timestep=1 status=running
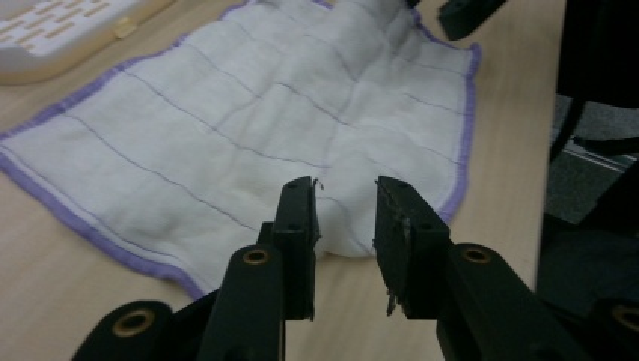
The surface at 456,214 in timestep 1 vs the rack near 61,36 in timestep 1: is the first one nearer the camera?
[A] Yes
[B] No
A

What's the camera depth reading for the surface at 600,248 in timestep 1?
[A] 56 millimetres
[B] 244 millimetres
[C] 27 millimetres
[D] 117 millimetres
B

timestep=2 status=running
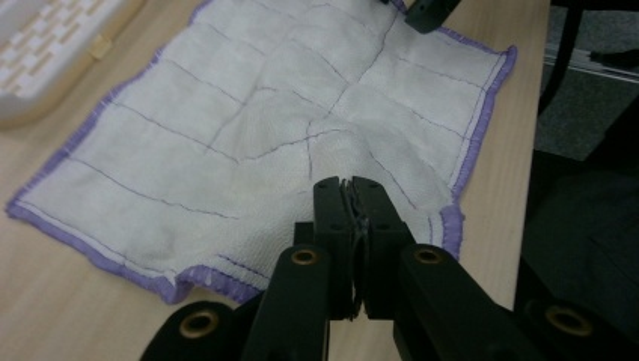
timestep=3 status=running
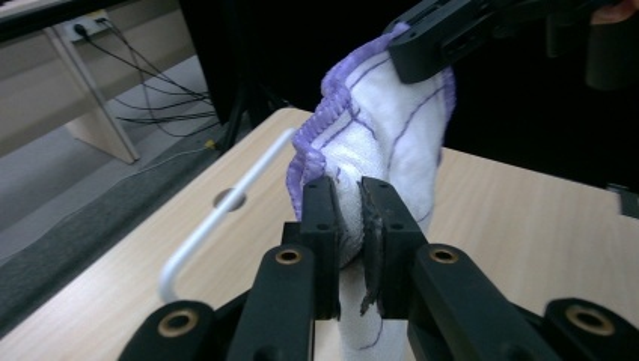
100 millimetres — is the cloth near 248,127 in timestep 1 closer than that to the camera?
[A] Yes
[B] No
B

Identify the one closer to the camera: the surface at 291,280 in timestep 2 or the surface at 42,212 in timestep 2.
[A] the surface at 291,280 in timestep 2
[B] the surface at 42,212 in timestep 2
A

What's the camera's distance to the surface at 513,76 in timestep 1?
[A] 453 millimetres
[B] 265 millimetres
B

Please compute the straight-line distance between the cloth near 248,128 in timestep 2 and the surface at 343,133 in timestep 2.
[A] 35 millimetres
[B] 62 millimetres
B

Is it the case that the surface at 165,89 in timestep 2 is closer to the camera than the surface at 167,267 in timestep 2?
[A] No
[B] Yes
A

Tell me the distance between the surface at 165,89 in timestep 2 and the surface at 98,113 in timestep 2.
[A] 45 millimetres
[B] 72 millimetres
A

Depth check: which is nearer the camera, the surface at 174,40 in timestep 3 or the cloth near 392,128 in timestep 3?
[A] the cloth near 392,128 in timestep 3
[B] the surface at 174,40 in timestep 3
A

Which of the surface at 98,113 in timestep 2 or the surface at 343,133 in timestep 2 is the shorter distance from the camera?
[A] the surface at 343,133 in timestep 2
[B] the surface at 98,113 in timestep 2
A

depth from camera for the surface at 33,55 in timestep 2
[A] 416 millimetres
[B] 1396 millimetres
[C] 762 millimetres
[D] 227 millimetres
D

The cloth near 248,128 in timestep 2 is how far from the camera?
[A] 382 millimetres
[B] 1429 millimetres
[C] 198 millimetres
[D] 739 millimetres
C

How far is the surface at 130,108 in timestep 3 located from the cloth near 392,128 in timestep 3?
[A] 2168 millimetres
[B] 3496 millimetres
A

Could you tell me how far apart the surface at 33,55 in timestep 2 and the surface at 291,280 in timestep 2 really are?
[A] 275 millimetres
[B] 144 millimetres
A

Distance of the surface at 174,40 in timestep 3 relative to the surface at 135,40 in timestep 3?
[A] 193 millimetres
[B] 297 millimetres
A

